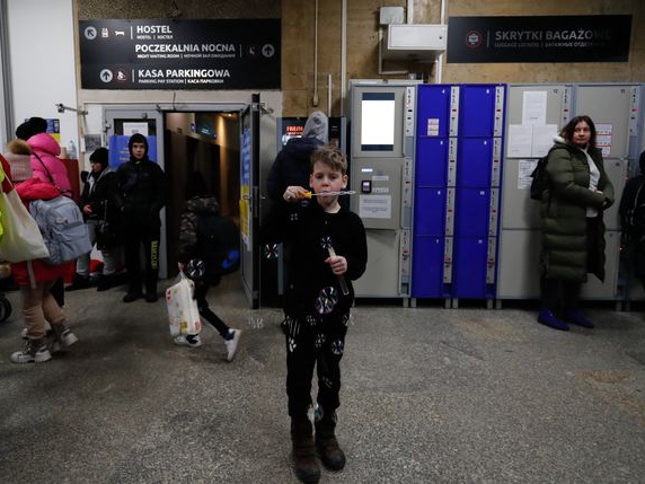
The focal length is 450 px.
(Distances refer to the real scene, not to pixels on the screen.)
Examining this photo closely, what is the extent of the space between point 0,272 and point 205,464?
212 cm

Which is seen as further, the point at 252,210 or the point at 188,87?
the point at 188,87

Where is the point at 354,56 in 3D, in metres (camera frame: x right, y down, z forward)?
(0.36, -2.08, 5.11)

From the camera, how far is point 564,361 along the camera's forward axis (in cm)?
310

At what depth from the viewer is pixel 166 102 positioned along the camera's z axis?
5252 millimetres

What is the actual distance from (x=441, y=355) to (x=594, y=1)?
442 cm

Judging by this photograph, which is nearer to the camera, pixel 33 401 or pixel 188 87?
pixel 33 401

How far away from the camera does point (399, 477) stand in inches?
72.7

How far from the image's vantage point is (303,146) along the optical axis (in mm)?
3266

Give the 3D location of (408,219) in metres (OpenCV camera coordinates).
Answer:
(0.83, -0.22, 4.36)

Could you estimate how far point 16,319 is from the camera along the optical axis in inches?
152

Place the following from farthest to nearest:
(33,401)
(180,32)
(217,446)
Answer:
1. (180,32)
2. (33,401)
3. (217,446)

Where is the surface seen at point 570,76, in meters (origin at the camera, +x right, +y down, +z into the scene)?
(2.75, -1.84, 5.03)

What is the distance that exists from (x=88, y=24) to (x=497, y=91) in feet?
14.8

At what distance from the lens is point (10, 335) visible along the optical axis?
3.48 metres

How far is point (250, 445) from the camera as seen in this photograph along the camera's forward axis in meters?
2.07

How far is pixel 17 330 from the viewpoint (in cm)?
361

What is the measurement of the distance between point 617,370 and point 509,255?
5.08 feet

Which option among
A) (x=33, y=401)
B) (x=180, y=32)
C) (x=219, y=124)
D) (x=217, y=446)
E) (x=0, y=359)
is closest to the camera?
(x=217, y=446)

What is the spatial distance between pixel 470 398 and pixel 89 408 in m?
2.06

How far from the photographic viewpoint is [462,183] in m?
4.29

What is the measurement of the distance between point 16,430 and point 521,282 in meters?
4.03

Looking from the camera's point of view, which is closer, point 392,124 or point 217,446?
point 217,446
